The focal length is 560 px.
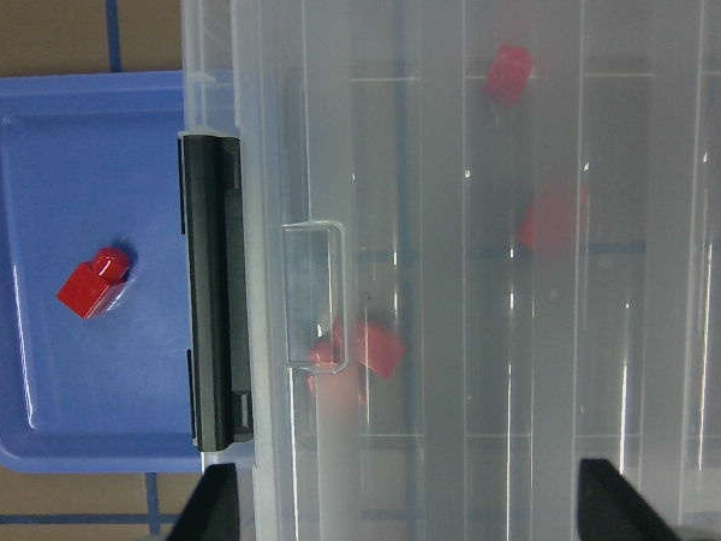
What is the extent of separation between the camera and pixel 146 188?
0.471 m

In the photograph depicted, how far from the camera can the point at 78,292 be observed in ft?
1.478

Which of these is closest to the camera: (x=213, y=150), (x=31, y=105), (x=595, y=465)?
(x=595, y=465)

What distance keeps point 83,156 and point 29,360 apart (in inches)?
7.33

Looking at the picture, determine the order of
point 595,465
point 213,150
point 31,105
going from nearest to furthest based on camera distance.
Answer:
point 595,465 → point 213,150 → point 31,105

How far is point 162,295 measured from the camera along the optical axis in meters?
0.481

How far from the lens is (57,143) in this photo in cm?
46.9

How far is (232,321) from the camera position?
0.314 metres

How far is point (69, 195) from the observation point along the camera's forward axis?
1.556ft

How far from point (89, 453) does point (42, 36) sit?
1.165 ft

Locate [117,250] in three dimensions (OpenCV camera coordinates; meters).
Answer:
(-0.205, -0.017, 0.471)

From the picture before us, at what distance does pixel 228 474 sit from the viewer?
137mm

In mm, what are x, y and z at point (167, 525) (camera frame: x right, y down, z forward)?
(-176, 233, 508)

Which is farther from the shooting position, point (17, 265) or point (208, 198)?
point (17, 265)

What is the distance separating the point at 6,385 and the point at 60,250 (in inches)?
4.99

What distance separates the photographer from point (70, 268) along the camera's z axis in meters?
0.482

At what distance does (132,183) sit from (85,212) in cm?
4.8

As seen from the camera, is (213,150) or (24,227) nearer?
(213,150)

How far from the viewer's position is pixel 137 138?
466mm

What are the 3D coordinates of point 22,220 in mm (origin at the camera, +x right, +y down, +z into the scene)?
(-290, -43, 478)

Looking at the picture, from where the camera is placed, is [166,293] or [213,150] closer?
[213,150]

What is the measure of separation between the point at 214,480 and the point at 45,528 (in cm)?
49.5

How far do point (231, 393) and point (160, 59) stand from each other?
0.972ft
